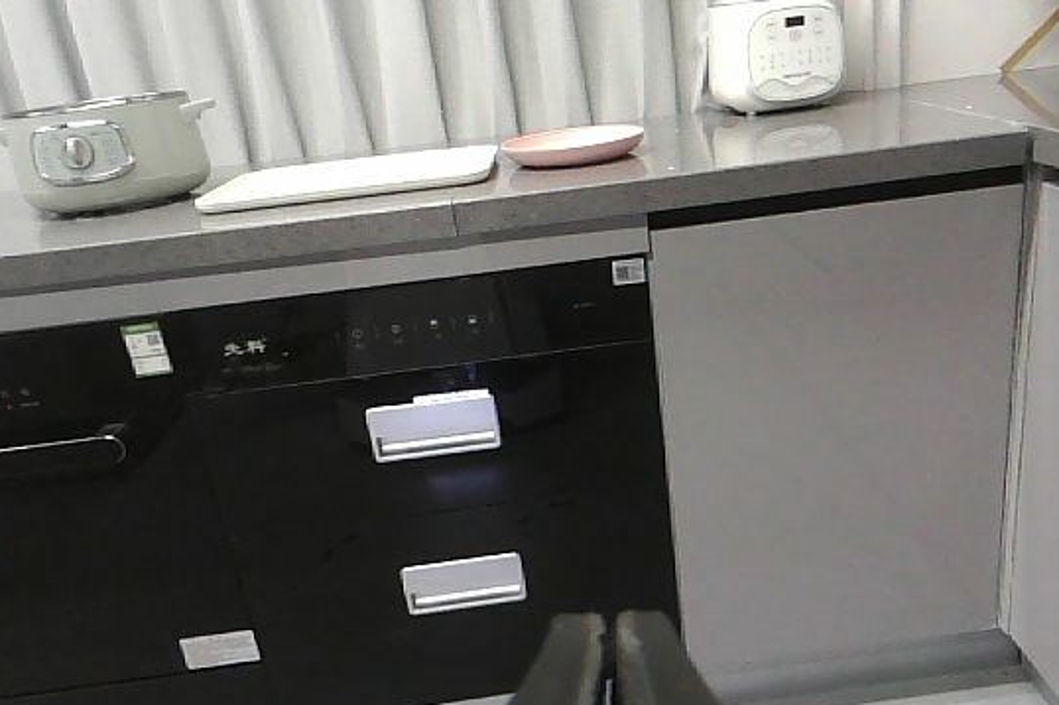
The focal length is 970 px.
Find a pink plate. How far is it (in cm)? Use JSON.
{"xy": [587, 142], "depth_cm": 137.3}
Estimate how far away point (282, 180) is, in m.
1.370
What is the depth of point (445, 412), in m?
1.256
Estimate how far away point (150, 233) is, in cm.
115.4
